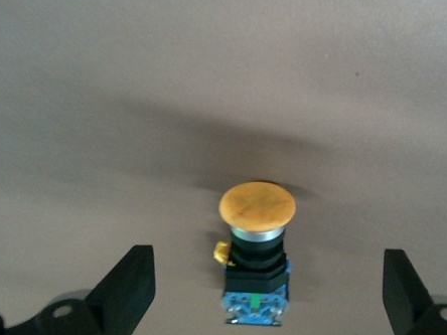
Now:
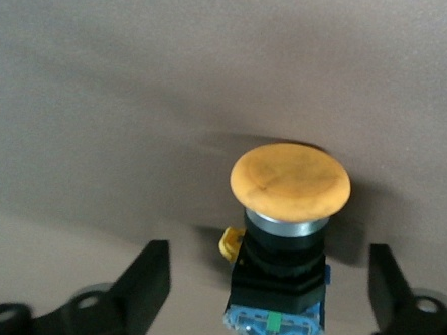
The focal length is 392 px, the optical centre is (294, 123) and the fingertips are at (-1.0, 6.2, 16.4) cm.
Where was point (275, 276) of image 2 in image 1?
[253, 269]
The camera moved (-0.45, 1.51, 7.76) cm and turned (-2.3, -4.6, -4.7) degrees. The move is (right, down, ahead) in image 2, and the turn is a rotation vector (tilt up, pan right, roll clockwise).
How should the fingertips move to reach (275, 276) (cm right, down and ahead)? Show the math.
In image 1: (253, 269)
Lens distortion: small
With the camera's turn undone = (253, 269) rotated by (2.3, 4.6, 4.7) degrees = (274, 248)
Disparity in y = 248 - 276 = -28 px
Pixels from centre = 248 - 123 = 125 px
Depth = (focal length · move down - pixels from centre · move ahead) / disparity = (392 · 1.51 - 125 · 7.76) / (-28) = (591.92 - 970) / (-28) = -378.08 / (-28) = 13.5 cm
Right of the camera = (x - centre x) · depth / focal length = (275 - 294) · 13.5 / 392 = -0.7 cm
Down from the camera = (y - centre y) · depth / focal length = (276 - 123) · 13.5 / 392 = 5.3 cm
From the fingertips = (right, down, depth) - fingertips = (-0.7, 5.3, 13.5) - (-1.0, 6.2, 16.4) = (0.3, -0.9, -2.9) cm
Is that point where the fingertips would close? maybe
